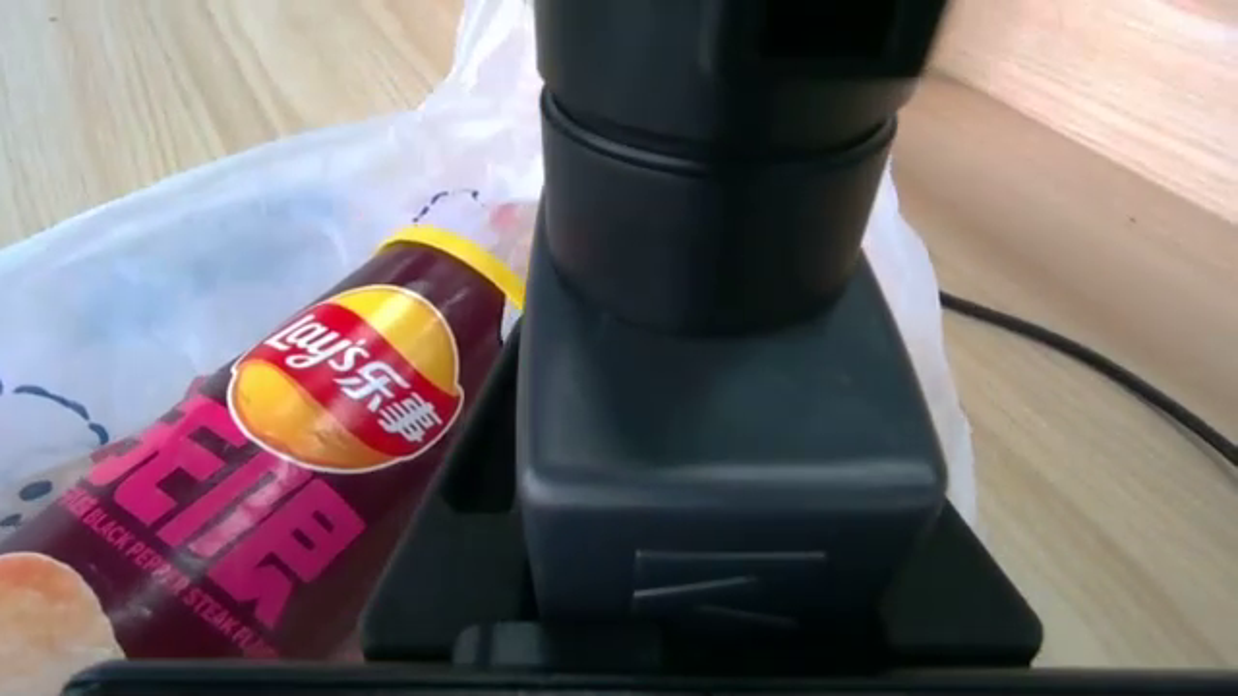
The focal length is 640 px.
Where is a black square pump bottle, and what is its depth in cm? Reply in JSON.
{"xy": [732, 464], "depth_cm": 5.6}
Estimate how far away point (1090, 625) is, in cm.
19.9
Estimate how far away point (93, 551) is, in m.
0.118
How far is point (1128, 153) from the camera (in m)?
0.321
